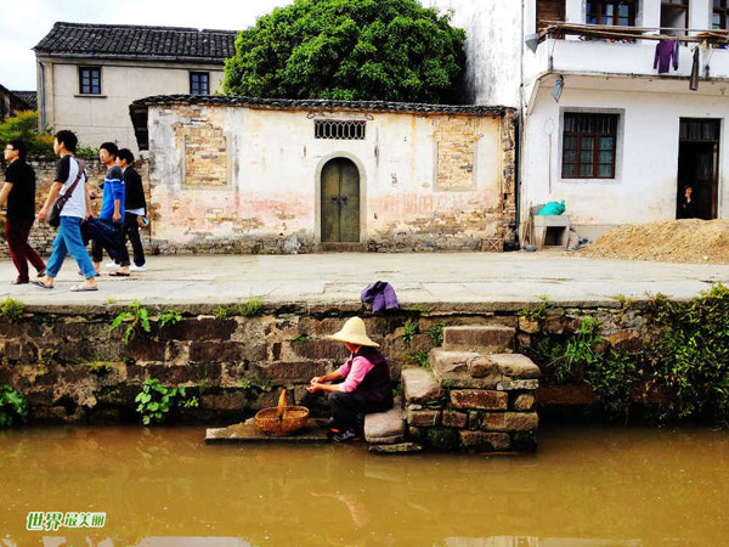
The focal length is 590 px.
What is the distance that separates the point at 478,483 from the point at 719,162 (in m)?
14.4

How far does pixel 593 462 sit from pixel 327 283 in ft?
9.87

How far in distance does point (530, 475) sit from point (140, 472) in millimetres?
2456

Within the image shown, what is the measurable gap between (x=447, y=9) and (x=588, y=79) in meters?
6.58

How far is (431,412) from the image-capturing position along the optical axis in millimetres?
4043

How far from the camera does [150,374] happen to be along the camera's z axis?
4.75 m

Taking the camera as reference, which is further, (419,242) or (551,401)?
(419,242)

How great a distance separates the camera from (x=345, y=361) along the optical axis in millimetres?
4754

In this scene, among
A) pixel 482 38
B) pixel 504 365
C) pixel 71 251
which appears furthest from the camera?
pixel 482 38

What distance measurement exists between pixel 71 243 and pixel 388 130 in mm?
9598

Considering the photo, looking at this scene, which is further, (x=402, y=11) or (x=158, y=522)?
(x=402, y=11)

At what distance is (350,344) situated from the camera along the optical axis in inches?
173

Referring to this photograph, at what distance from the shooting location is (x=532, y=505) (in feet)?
10.8

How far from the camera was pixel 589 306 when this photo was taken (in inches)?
189

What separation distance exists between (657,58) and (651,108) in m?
1.46

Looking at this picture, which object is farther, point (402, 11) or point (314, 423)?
point (402, 11)

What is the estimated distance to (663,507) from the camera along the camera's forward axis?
3250mm

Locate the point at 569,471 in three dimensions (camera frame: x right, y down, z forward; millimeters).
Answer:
(1306, 1260, 3789)

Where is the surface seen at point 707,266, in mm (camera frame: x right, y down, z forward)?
(4859, -95, 8406)

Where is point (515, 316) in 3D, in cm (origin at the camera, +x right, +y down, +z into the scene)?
(120, 34, 472)

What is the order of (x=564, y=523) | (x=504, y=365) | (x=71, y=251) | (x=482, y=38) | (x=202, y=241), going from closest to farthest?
1. (x=564, y=523)
2. (x=504, y=365)
3. (x=71, y=251)
4. (x=202, y=241)
5. (x=482, y=38)

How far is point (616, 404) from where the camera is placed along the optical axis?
4.73 metres

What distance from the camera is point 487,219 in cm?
1442
